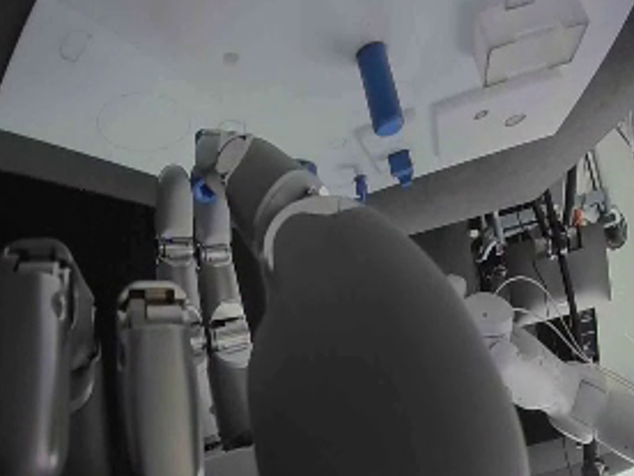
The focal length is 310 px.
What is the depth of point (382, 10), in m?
0.117
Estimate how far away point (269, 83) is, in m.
0.155
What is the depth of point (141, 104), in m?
0.160
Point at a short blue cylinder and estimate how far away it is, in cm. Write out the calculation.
Location: (380, 90)
Edge pixels: (370, 45), (391, 135)
Apparent size = √((391 − 370)² + (135 − 45)²) = 92 px
Real size ≈ 3.9 cm
Distance = focal length × real size / apparent size = 310 × 3.9 / 92 = 13.1 cm
